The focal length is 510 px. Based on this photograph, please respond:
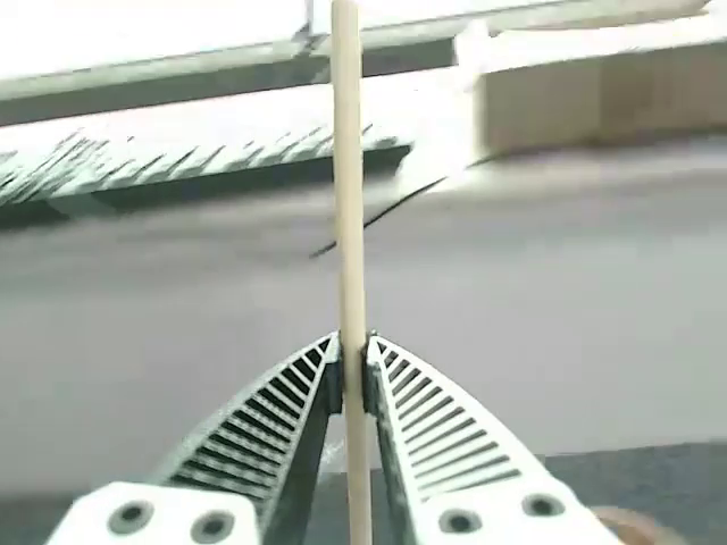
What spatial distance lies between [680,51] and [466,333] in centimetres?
22.1

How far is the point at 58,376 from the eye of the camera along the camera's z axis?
1.324 ft

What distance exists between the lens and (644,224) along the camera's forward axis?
0.342m

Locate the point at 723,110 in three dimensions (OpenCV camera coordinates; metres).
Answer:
(0.207, -0.093, 0.295)

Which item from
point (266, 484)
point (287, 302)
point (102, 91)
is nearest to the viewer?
point (266, 484)

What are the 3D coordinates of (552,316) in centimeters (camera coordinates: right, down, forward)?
(14.0, 3.3, 38.2)

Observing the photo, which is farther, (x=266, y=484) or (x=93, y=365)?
(x=93, y=365)

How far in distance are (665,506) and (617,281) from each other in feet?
0.626

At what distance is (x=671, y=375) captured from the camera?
0.412 meters

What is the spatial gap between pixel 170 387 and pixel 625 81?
0.381 m

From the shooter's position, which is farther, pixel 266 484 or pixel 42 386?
pixel 42 386

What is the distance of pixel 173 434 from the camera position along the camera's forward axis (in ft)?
1.430

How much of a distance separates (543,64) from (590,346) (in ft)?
0.717

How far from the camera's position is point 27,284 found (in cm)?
36.0

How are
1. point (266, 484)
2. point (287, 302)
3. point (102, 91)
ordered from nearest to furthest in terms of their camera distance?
point (266, 484) < point (287, 302) < point (102, 91)

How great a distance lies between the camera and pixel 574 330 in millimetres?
389

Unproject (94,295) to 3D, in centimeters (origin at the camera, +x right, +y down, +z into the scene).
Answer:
(-19.2, 1.7, 36.7)

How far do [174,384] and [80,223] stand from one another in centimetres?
14.6

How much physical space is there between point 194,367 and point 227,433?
1.074ft

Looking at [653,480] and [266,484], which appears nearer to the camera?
[266,484]

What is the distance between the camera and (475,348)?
1.302ft

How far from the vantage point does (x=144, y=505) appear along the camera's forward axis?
0.075 meters

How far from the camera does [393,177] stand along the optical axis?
31.4 cm
